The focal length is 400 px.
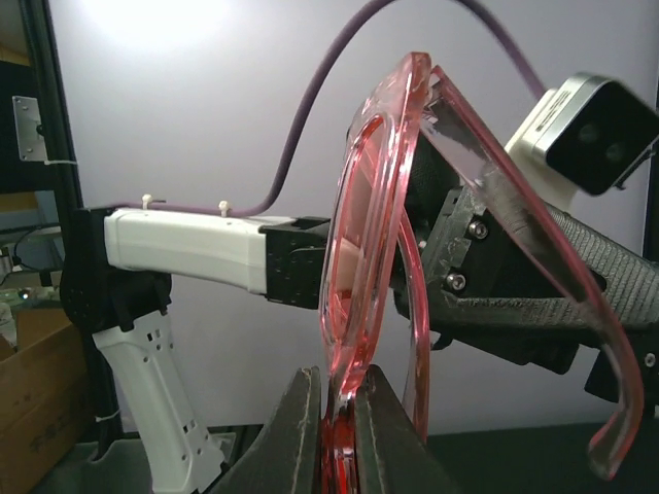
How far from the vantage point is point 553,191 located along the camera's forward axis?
0.612ft

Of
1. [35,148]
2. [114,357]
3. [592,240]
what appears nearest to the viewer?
[592,240]

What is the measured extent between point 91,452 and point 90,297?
0.509 m

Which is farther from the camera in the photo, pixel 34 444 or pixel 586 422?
pixel 586 422

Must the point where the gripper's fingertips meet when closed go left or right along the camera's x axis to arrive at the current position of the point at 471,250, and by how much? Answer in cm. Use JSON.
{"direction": "right", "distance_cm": 5.2}

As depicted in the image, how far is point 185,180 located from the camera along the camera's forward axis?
689 millimetres

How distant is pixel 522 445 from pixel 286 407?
2.525 feet

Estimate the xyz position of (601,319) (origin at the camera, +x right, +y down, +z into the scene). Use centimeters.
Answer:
(7.4, 1.9, 10.7)

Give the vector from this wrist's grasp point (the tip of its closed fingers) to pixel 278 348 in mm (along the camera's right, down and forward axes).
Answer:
(-90, 154, 658)

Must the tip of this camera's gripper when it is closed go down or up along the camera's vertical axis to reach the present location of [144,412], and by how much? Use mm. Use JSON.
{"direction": "down", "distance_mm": 137}

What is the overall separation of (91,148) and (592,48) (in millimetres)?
862

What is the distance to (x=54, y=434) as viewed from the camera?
27.04 inches

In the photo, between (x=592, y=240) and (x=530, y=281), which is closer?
(x=592, y=240)

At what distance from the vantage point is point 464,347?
2.524 ft

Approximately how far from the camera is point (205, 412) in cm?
77.3

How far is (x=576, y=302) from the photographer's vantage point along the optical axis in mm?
114

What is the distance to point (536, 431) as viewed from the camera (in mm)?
718

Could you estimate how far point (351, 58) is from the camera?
0.659 meters

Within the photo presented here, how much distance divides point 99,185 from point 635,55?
0.937 metres

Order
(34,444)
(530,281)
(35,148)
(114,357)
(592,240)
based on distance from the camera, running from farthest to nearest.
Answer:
(35,148)
(34,444)
(114,357)
(530,281)
(592,240)

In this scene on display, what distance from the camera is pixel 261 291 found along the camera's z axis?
11.95 inches

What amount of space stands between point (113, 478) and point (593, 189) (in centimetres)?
78.2

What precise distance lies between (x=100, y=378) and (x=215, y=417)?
0.729 feet

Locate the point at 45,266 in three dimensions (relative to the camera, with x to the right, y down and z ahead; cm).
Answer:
(-57.9, 3.7, 82.6)

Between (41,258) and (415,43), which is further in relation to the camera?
(41,258)

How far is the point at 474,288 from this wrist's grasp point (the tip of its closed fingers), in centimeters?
7.8

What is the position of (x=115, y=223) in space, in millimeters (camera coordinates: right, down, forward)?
(-191, -22, 364)
